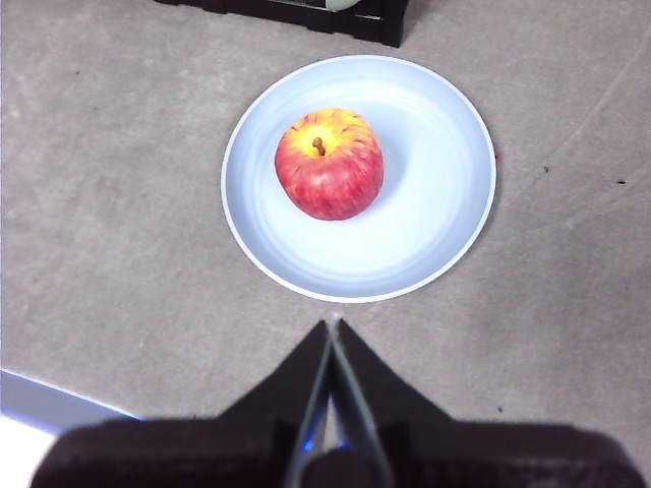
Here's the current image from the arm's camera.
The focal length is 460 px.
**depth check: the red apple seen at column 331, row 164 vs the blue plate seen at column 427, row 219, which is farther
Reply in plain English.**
Of the red apple seen at column 331, row 164 and the blue plate seen at column 427, row 219, the one farther from the camera is the blue plate.

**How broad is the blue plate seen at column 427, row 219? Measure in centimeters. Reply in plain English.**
The blue plate seen at column 427, row 219 measures 19.8 centimeters across.

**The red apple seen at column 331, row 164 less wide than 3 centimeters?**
no

